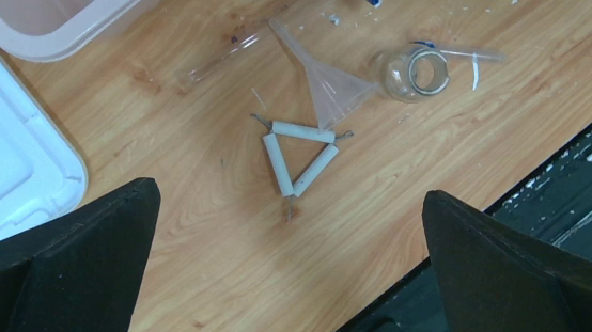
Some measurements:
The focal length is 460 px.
**If you read the image row by row starting at the top edge, which of the funnel at column 326, row 82 or the white triangle at column 299, row 157 comes up first?**
the funnel

**Hauling the jar at column 411, row 74 over to the white triangle at column 299, row 157, which side of the jar at column 411, row 74 is the trailing side, right or left?**
right

**If you covered the left half of this photo with your hand, would most of the jar at column 411, row 74 still be visible?**
yes

